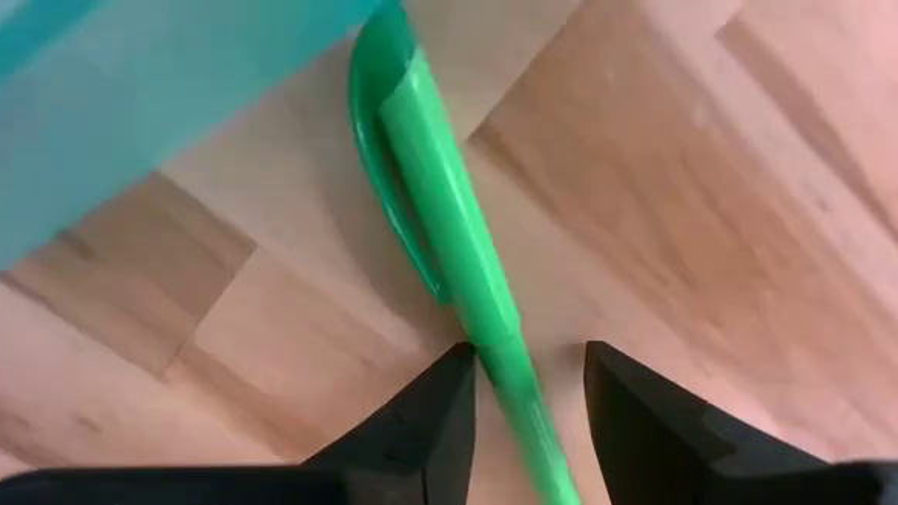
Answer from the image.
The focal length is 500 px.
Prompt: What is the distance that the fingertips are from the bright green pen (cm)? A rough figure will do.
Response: 6 centimetres

